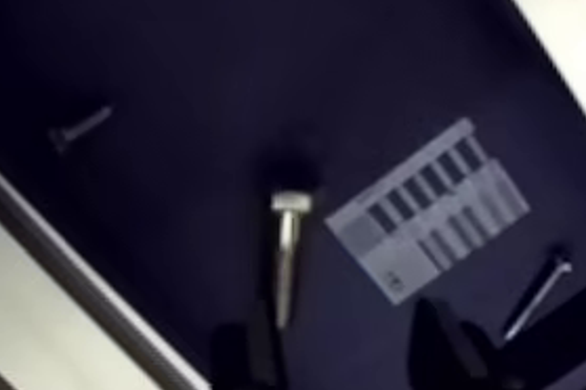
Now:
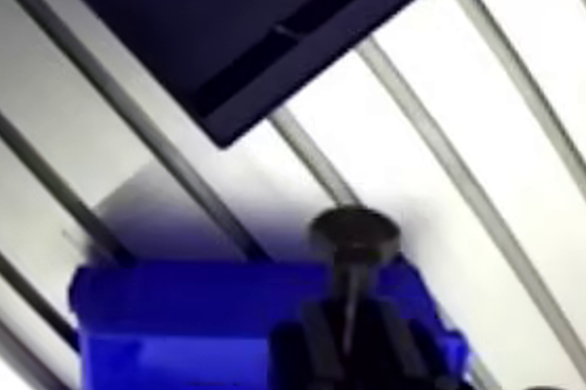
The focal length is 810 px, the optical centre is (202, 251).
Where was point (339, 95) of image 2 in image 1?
out of view
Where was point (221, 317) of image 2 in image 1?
out of view
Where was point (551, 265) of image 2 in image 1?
out of view
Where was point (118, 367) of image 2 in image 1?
out of view
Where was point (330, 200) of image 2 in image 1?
out of view
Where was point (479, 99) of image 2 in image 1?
out of view
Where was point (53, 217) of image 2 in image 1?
out of view
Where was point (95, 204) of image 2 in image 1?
out of view
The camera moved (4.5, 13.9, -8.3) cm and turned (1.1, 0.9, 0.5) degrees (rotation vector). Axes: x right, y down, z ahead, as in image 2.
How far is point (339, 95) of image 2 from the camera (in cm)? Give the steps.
Same point in image 1: out of view, so can't triangulate
Depth by eye ~ 34.6 cm
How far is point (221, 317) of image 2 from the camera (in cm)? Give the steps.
Same point in image 1: out of view, so can't triangulate
Depth by eye ~ 32.8 cm
